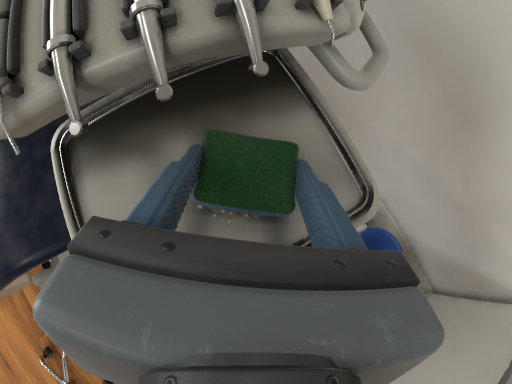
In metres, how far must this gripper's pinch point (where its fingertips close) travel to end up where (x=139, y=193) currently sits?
0.115

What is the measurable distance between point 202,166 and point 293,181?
0.253ft

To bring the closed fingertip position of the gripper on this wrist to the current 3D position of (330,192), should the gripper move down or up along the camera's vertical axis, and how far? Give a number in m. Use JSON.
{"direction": "down", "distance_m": 0.025}

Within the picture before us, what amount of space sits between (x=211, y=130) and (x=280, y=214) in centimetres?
9.5

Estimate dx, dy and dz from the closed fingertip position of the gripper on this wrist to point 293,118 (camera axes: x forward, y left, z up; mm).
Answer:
(50, -50, 59)

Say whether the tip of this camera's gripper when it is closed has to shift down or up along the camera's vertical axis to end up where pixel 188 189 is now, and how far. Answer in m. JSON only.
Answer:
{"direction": "down", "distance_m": 0.023}

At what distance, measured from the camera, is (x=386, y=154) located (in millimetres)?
708

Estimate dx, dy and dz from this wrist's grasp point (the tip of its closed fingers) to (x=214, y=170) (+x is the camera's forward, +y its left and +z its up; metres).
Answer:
(-0.015, 0.028, -0.007)

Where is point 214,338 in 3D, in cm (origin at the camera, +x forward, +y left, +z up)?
(4.6, 0.9, -3.3)

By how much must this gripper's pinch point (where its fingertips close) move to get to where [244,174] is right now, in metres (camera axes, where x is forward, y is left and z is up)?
(-0.010, 0.003, -0.010)

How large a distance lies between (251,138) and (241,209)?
0.208ft

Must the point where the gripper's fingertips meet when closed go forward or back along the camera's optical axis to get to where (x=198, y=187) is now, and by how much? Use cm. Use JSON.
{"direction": "back", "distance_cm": 2.1}

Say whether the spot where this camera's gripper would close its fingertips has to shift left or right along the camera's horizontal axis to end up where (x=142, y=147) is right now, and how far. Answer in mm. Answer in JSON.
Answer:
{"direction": "left", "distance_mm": 115}

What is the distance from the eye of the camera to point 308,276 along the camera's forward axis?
0.069 meters

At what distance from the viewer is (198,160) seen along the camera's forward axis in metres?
0.182

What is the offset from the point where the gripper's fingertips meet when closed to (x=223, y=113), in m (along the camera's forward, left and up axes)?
(0.041, 0.029, 0.062)

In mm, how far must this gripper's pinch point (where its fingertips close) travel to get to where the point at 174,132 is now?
94

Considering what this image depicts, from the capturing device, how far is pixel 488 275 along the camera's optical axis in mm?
490

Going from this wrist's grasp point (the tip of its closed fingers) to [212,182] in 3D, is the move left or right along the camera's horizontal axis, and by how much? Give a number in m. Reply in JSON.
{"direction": "left", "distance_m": 0.029}

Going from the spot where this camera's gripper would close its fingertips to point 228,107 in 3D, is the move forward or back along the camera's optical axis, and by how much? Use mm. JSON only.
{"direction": "forward", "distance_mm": 43}
